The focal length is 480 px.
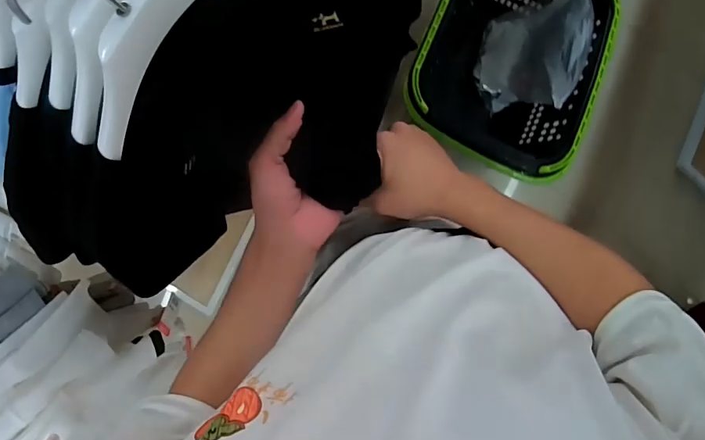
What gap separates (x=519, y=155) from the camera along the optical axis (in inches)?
36.57

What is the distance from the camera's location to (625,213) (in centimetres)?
137.6

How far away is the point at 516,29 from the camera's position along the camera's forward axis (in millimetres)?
1161

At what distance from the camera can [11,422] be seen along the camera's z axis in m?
0.42

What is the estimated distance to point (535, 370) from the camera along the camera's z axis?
0.26 metres

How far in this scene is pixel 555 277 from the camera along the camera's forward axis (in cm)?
37.5

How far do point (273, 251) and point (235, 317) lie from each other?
68mm

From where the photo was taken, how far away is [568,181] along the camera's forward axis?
4.542 feet

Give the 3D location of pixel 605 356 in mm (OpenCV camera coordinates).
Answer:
(203, 98, 328)

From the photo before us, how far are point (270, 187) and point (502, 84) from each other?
974mm

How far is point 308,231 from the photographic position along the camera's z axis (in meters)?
0.41

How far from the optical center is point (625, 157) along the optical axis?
48.84 inches

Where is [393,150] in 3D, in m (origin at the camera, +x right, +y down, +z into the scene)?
(0.038, -0.062, 0.432)

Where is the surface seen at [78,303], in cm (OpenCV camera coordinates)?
(-35.5, 10.6, 54.9)
